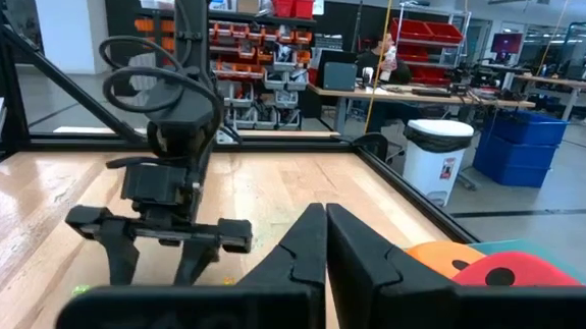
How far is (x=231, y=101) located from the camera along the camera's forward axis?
2.254 metres

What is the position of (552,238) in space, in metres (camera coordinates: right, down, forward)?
(1.657, 0.474, 2.101)

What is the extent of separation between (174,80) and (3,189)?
387 mm

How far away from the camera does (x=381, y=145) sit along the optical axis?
0.813 m

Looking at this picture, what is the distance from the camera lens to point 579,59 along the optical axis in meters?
4.756

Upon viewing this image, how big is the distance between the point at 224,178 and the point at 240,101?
1.725 metres

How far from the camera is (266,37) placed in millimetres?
2063

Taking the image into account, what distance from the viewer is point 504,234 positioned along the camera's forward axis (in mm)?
2106

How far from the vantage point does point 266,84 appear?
2.146m

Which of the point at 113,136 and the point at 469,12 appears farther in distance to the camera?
the point at 469,12

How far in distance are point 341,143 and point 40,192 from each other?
60.4 cm

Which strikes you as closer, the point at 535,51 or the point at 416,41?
the point at 416,41

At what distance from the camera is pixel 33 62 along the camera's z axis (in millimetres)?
601

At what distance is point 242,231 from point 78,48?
5.207 meters

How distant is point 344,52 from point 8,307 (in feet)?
7.031

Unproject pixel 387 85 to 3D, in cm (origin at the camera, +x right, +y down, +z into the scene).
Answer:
(74.7, -62.8, 259.8)

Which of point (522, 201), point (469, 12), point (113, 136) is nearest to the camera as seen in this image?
point (113, 136)

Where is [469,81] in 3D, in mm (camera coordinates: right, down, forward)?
(1542, -723, 2872)

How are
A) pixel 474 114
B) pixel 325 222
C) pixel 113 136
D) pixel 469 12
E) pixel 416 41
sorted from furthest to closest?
pixel 469 12 → pixel 416 41 → pixel 474 114 → pixel 113 136 → pixel 325 222

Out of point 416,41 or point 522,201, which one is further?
point 416,41

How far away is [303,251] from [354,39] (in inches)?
166.92

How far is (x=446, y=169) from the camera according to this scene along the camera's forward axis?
7.299 feet

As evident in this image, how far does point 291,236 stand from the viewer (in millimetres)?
79
